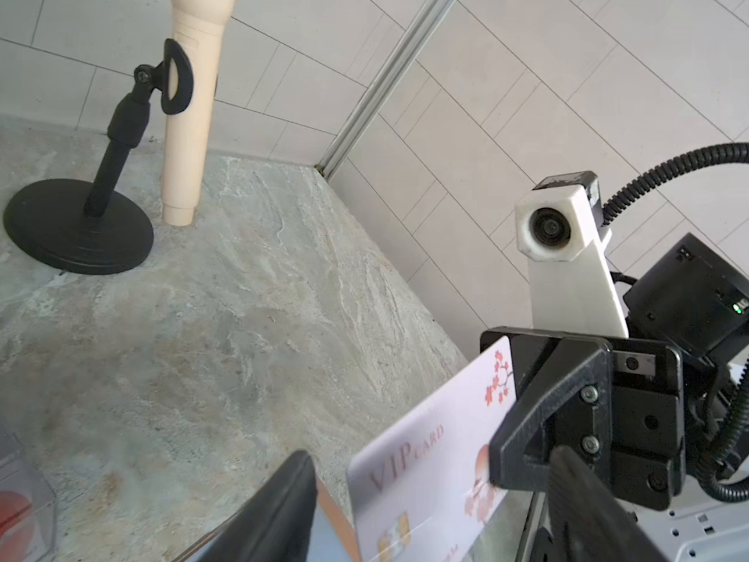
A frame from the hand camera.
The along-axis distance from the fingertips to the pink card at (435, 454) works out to 0.016 metres.
